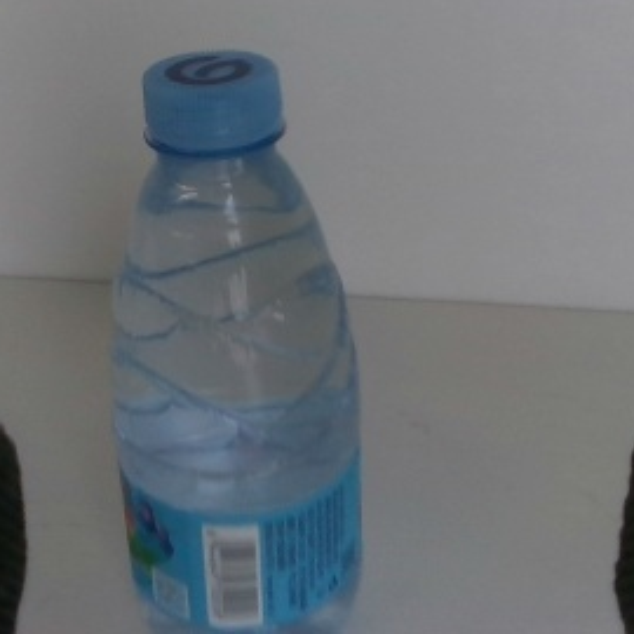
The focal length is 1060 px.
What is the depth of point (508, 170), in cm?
42.5
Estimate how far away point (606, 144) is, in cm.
41.4
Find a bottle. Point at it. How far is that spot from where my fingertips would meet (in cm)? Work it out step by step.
Where the fingertips would meet: pixel (322, 503), depth ≈ 11.9 cm
Bottle: pixel (231, 423), depth ≈ 25.0 cm
Forward = object depth - fingertip depth = 25.0 - 11.9 = 13.1 cm
Right of the fingertips ≈ -1.3 cm
Down from the fingertips ≈ 1.7 cm
Total distance = √(forward² + right² + down²) = √(13.1² + (-1.3)² + 1.7²) = 13.3 cm
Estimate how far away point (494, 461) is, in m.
0.366
